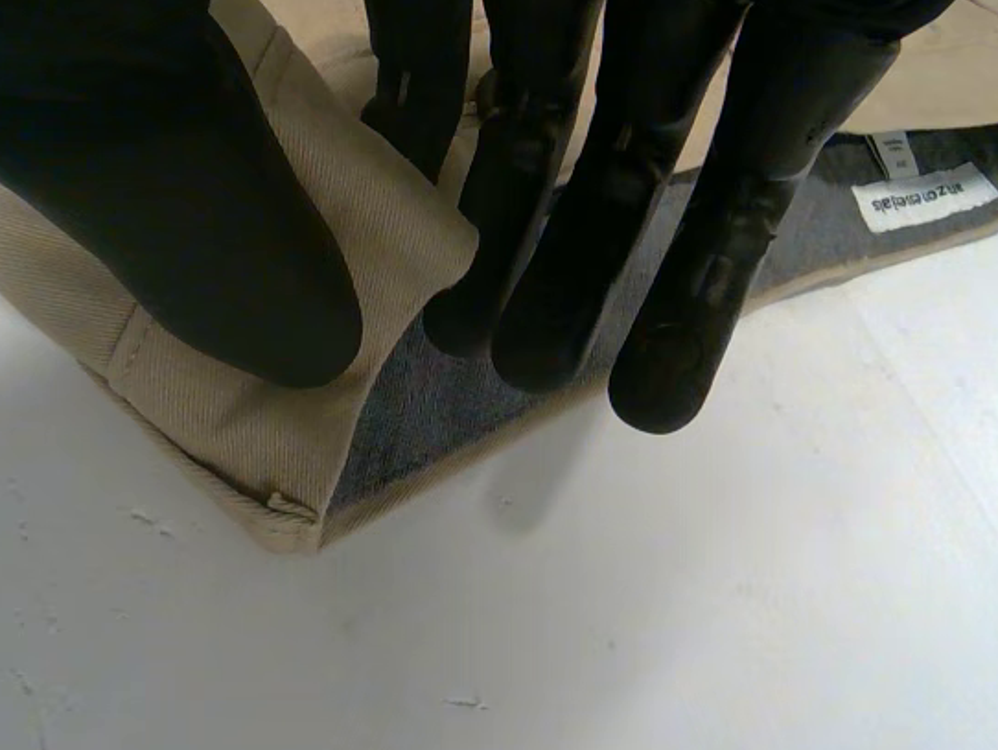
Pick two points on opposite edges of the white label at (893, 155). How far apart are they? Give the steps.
True span ~ 1.6 cm
Edges: (886, 134), (902, 177)
Apparent span = sqrt((902 - 886)**2 + (177 - 134)**2) = 46 px
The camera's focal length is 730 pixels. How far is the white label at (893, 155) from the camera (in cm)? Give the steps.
Depth = focal length * true span / apparent span = 730 * 1.6 / 46 = 25.4 cm
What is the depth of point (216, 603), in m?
0.124
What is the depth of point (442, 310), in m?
0.132
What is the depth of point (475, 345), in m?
0.135
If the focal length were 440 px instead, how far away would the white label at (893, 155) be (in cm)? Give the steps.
Depth = focal length * true span / apparent span = 440 * 1.6 / 46 = 15.3 cm
